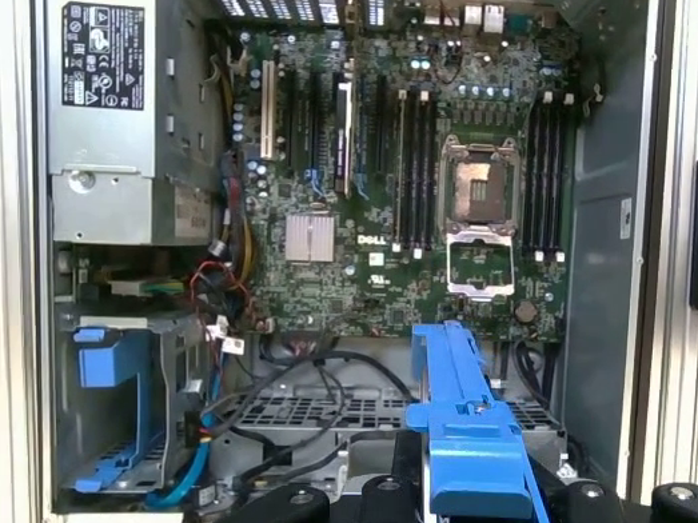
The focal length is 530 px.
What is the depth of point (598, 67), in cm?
46.2
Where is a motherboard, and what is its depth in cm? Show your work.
Location: (405, 156)
Opposite edges: (396, 335), (405, 32)
Apparent size = √((405 - 396)² + (335 - 32)²) = 303 px
Real size ≈ 28.8 cm
Depth = focal length · real size / apparent size = 530 · 28.8 / 303 = 50.4 cm
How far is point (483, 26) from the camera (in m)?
0.472
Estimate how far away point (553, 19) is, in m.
0.479
